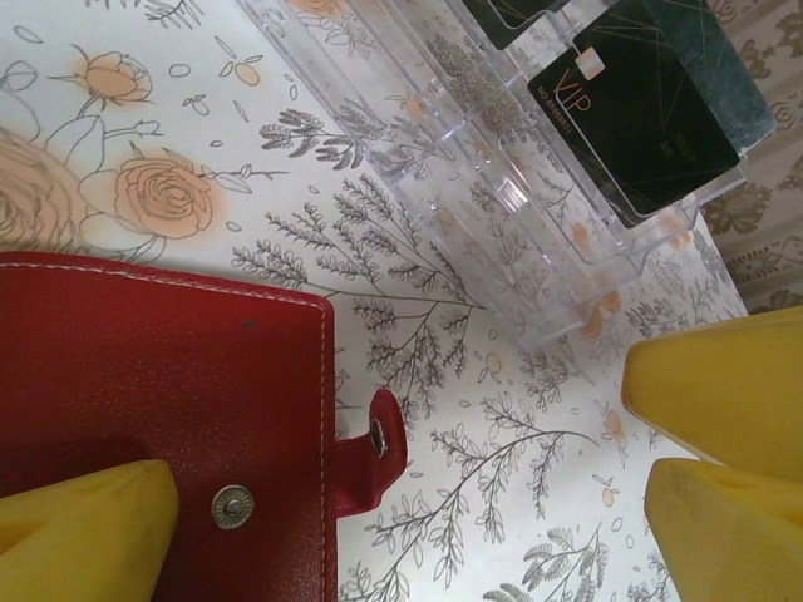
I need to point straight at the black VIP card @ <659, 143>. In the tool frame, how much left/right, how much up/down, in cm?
To line the gripper up with the black VIP card @ <659, 143> in its own frame, it should move 10.9 centimeters to the right and 4.1 centimeters up.
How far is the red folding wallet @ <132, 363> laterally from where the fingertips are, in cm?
Roughly 6.1 centimeters to the left for the red folding wallet @ <132, 363>.
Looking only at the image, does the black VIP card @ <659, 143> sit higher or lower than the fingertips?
In the image, the black VIP card @ <659, 143> appears higher than the fingertips.
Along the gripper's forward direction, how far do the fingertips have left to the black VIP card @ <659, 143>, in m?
0.153 meters forward.
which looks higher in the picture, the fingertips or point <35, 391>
In the picture, point <35, 391> appears higher than the fingertips.
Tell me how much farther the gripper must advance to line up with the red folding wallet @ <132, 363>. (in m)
Around 0.020 meters to go.
